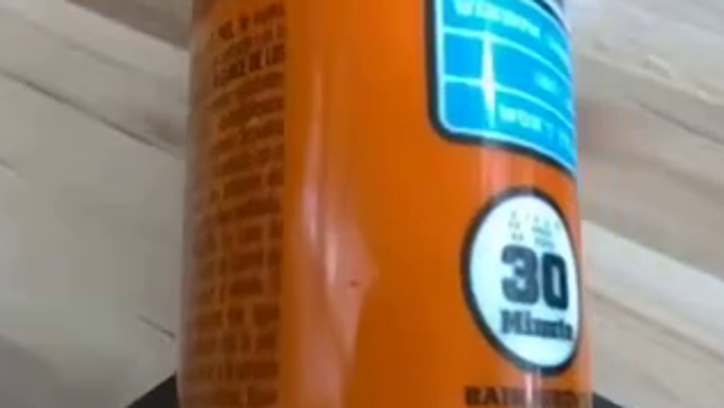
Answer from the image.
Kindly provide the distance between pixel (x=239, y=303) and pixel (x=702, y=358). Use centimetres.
8.3 centimetres

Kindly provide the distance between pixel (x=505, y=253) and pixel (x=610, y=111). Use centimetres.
7.5 centimetres

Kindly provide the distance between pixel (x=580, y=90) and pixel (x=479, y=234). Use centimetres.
7.6 centimetres

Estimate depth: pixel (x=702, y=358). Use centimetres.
11.9 centimetres

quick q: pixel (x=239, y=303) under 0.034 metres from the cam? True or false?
false

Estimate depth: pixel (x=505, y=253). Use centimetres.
6.8 centimetres

